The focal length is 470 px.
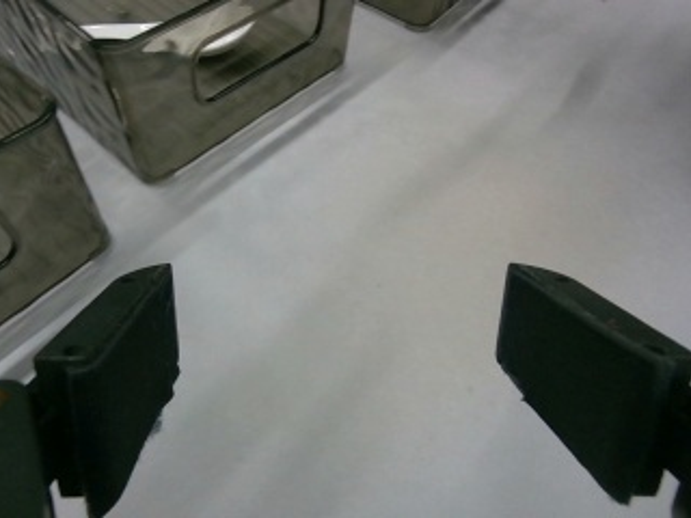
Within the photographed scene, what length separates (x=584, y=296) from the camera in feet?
0.279

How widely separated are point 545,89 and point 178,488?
0.972 feet

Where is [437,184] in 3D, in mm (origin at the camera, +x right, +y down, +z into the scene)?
(47, -38, 247)

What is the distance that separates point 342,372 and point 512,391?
6.9cm

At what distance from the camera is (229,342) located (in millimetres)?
187

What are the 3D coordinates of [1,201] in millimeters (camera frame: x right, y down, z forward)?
(-112, -19, 142)

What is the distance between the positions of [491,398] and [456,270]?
0.058 m

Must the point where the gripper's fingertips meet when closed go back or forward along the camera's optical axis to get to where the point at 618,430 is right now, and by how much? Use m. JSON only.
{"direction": "back", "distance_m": 0.040}

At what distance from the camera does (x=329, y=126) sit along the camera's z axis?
0.856 ft

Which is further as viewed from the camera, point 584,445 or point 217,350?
point 217,350

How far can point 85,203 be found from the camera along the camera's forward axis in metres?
0.175

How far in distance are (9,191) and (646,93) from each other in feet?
1.156

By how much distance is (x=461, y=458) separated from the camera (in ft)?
0.579

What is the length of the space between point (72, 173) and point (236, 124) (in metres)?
0.098

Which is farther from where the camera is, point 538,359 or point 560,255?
point 560,255

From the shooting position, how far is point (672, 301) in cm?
22.7

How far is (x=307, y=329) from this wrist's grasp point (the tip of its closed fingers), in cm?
8.5

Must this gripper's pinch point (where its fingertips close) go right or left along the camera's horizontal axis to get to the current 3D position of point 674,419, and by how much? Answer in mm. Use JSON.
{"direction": "right", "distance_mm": 48}

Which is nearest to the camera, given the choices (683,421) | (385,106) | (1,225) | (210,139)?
(683,421)

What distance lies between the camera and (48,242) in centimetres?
16.9

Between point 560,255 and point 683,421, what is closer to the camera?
point 683,421

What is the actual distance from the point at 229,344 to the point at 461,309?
10.0cm

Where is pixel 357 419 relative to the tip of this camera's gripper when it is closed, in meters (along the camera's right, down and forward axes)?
(0.005, 0.053, 0.064)

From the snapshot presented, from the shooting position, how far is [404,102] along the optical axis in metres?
0.280

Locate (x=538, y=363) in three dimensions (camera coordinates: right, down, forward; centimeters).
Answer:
(3.6, 1.9, 9.0)

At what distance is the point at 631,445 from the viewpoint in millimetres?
72

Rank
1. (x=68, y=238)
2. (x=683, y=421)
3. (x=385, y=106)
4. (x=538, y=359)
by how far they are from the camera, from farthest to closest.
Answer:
(x=385, y=106) > (x=68, y=238) > (x=538, y=359) > (x=683, y=421)
